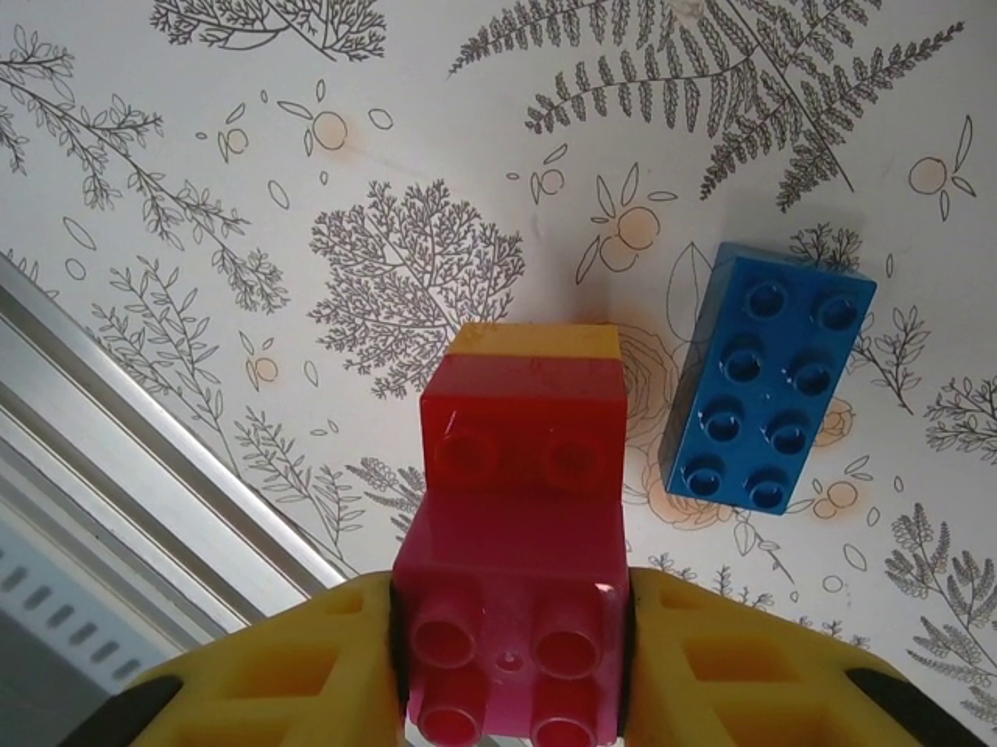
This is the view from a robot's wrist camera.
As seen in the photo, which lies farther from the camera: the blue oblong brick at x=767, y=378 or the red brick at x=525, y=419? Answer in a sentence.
The blue oblong brick is further away.
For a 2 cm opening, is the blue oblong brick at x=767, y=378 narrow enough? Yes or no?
no
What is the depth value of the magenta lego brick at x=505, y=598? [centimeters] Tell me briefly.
Estimated at 8 cm.
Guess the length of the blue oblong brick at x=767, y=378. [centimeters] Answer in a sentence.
I'd say 6 cm.
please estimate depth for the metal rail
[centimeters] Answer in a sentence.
It's about 20 cm away.
